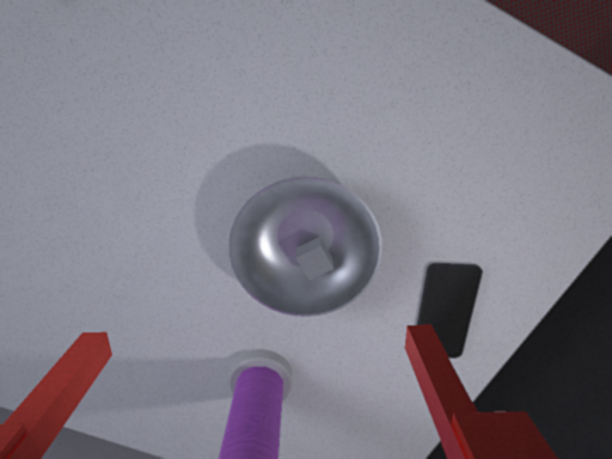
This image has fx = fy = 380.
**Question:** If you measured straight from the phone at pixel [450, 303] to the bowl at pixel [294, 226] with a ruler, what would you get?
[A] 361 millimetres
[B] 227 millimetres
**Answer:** [B]

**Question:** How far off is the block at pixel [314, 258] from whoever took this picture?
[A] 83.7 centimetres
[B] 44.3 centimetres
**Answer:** [B]

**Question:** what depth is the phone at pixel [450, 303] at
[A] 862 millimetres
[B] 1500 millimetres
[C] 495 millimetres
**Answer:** [C]

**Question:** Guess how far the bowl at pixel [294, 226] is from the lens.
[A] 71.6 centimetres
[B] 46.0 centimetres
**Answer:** [B]

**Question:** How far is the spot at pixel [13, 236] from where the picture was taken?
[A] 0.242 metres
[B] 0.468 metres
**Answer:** [B]

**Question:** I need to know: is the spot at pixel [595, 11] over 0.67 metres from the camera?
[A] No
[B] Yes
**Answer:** [B]

